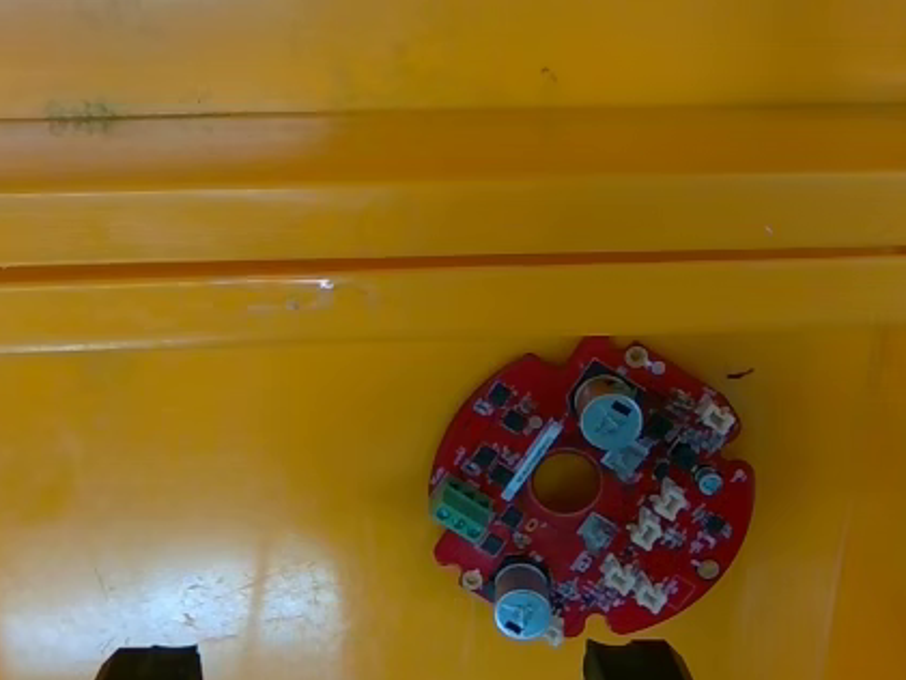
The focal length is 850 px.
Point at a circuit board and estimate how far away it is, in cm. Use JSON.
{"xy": [661, 511], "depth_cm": 24.1}
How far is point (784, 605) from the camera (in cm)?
27.2
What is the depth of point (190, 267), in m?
0.16
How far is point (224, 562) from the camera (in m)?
0.26
